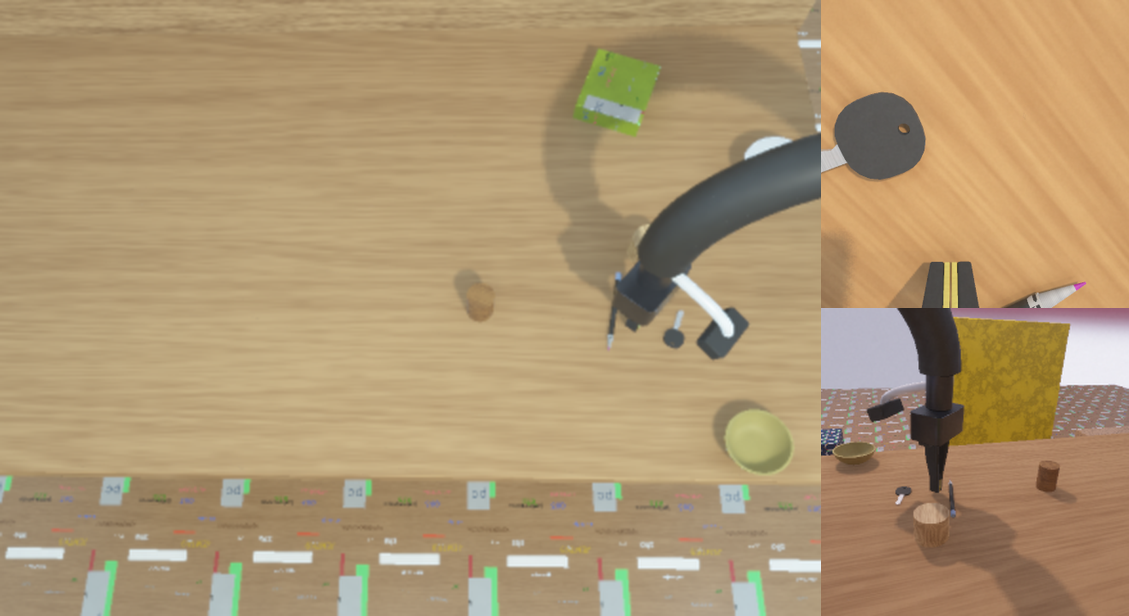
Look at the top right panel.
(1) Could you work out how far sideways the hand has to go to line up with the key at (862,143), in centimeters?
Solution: left: 2.8 cm
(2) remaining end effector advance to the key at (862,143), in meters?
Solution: about 0.006 m
